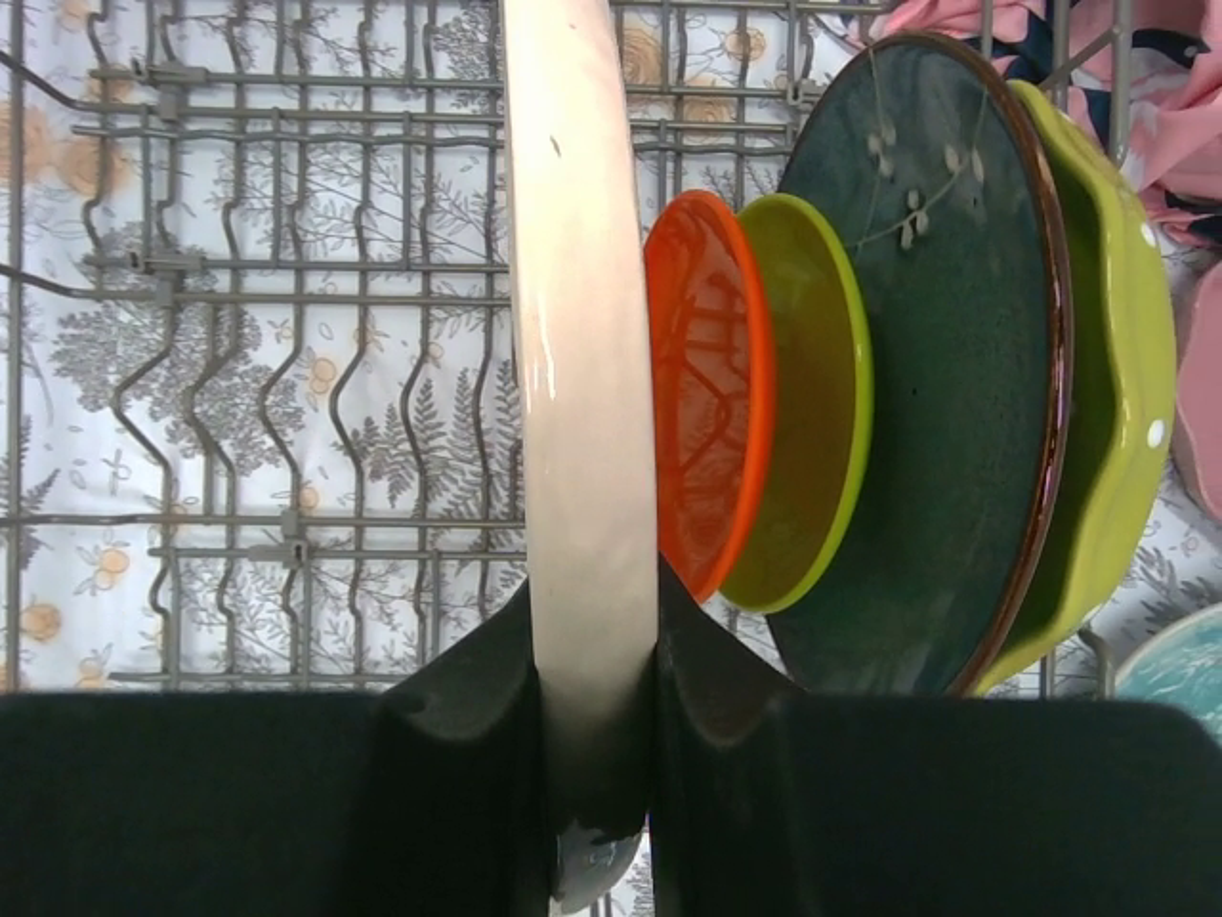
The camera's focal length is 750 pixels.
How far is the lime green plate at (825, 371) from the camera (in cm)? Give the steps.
Real span ≈ 12.5 cm
Opposite edges: (792, 602), (810, 205)
Span in pixels = √((810 − 792)² + (602 − 205)²) = 397 px
Distance = focal length × real span / span in pixels = 750 × 12.5 / 397 = 23.6 cm
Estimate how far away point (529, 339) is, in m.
0.08
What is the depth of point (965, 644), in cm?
18.2
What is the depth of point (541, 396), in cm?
8.4
